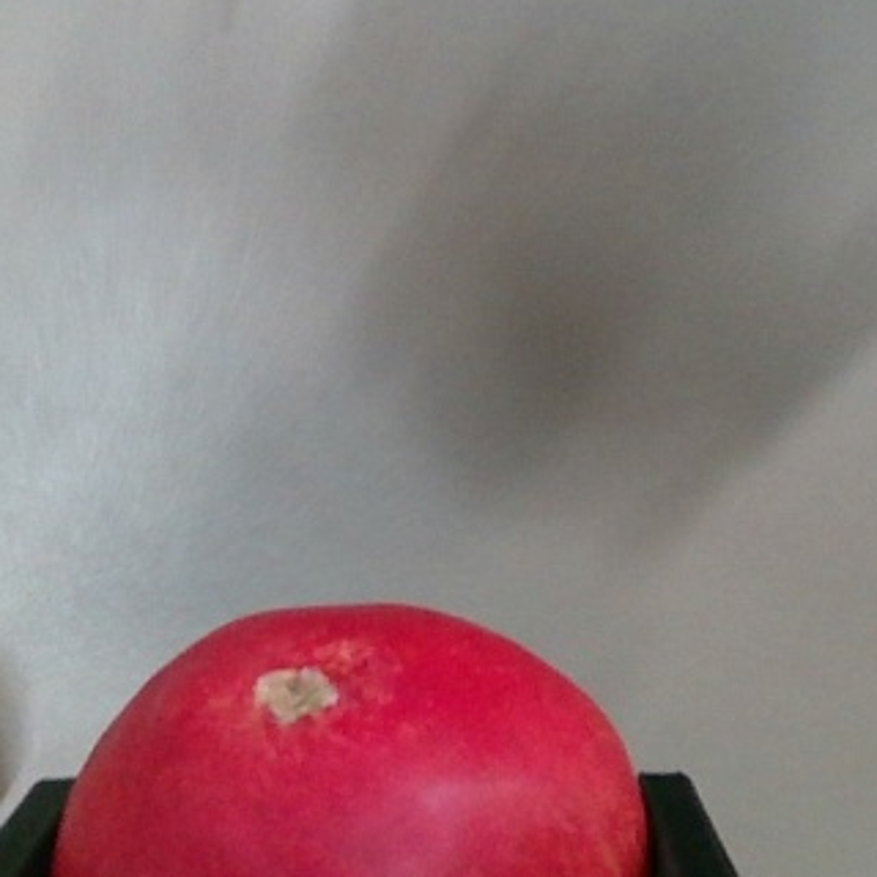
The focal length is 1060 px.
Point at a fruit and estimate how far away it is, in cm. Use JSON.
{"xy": [352, 845], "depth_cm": 10.4}
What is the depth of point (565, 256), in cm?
19.5
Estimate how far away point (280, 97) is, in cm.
18.5
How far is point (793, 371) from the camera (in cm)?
20.2
